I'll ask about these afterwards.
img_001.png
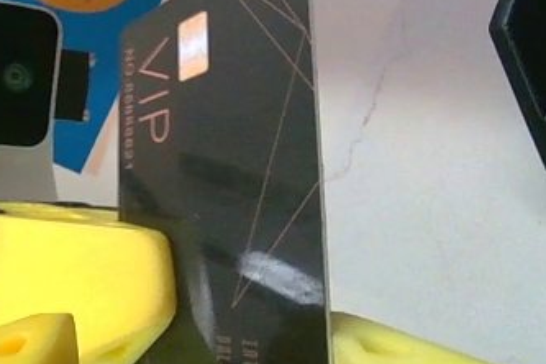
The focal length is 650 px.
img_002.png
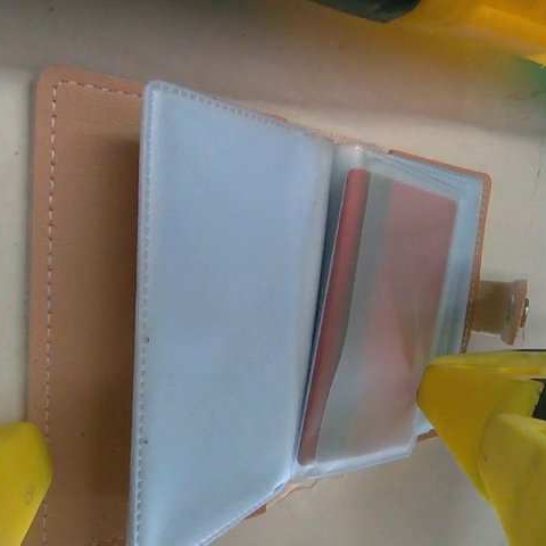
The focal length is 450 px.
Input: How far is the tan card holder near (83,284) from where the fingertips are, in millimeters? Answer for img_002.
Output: 48 millimeters
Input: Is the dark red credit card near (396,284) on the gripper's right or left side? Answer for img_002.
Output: right
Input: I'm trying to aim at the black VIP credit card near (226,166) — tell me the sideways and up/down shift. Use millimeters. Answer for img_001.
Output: right: 5 millimeters / up: 21 millimeters
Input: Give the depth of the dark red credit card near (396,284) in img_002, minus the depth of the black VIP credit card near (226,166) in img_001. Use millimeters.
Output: 34 millimeters
